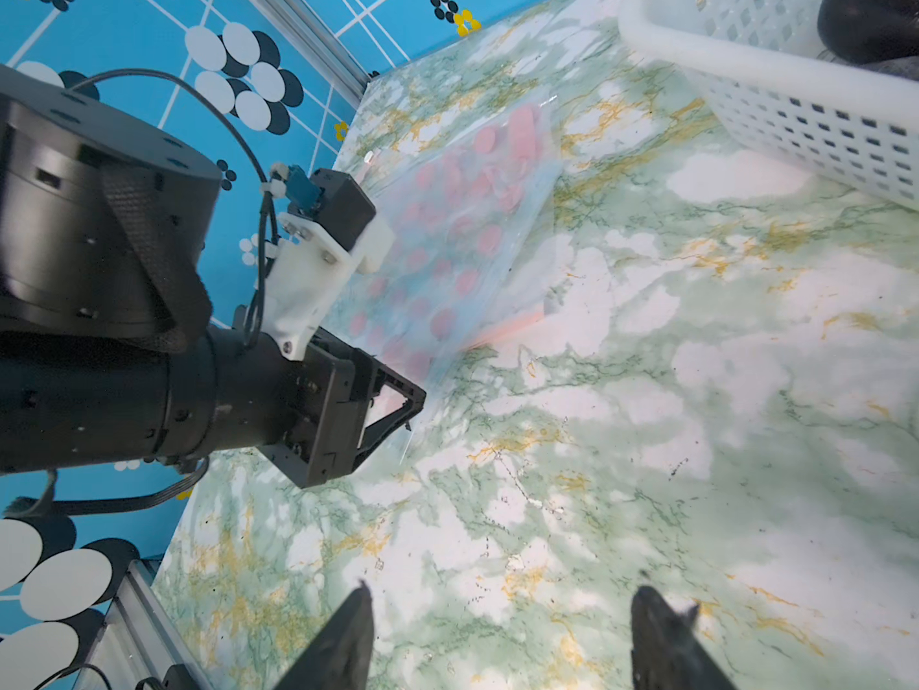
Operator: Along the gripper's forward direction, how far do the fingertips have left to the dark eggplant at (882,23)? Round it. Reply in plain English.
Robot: About 8 in, forward only.
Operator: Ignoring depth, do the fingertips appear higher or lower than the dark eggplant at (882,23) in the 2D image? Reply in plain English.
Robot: In the 2D image, the fingertips appear lower than the dark eggplant at (882,23).
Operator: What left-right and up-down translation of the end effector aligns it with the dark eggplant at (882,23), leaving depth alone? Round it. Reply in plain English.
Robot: I'd say 8 in right and 5 in up.
